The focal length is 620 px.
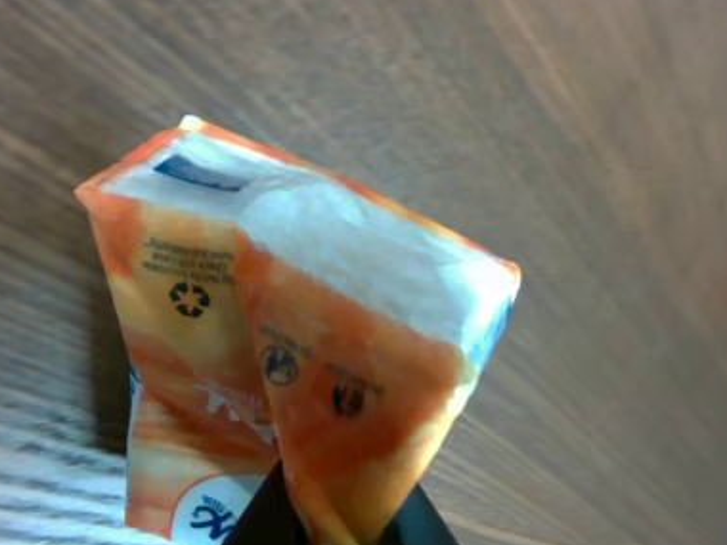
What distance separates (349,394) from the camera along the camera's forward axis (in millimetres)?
68

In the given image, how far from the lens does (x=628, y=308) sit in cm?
24.6

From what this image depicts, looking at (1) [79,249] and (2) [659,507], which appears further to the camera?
(2) [659,507]

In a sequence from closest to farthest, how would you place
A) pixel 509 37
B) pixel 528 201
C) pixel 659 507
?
pixel 509 37 < pixel 528 201 < pixel 659 507

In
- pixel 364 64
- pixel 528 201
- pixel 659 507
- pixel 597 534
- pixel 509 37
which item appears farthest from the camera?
pixel 659 507

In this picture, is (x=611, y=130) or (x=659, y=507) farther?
(x=659, y=507)

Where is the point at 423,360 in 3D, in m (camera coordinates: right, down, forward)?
(0.006, 0.009, 0.065)

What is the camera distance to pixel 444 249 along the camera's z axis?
75 millimetres

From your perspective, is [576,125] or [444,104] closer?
[444,104]

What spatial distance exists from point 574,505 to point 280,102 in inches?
8.72

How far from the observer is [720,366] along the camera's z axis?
13.42 inches

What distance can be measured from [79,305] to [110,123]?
0.03 m

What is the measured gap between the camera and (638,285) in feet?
0.81

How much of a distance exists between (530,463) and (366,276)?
0.601 feet

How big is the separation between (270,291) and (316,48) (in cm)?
7.0

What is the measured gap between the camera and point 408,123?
143 mm

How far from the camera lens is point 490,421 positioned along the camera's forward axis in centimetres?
20.2

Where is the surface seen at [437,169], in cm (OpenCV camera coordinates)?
(1.8, -2.6, 15.4)

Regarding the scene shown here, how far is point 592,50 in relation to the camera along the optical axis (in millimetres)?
183

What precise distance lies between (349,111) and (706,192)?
0.20 meters

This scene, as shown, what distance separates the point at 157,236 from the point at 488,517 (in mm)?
182

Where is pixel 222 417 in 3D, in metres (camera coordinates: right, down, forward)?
(-0.021, 0.022, 0.094)

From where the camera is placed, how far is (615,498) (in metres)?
0.29
